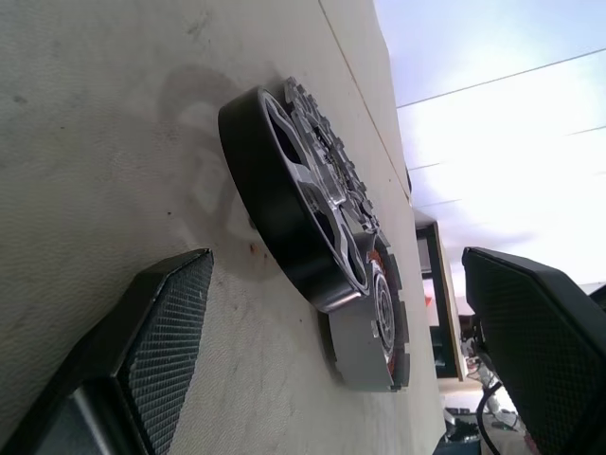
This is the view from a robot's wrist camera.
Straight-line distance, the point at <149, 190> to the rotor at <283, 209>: 37mm.
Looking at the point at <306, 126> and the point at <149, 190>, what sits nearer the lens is the point at <149, 190>.
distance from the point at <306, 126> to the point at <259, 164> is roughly 81mm
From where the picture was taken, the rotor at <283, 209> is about 109mm away.
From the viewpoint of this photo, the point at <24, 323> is 66mm away.
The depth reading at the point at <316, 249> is 112mm.
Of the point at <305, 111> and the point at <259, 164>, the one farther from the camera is the point at <305, 111>.
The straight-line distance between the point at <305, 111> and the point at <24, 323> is 155mm.
